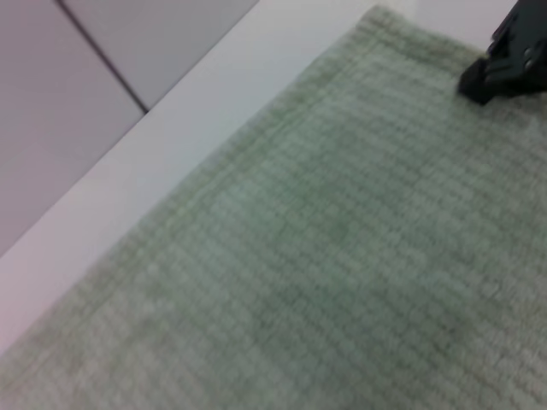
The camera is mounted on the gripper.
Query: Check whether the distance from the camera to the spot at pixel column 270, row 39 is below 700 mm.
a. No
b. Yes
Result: b
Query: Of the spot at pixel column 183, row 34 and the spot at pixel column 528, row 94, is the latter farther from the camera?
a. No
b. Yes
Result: a
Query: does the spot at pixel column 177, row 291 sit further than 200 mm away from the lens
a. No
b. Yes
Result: b
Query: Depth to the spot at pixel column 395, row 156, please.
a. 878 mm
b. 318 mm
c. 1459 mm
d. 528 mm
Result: b
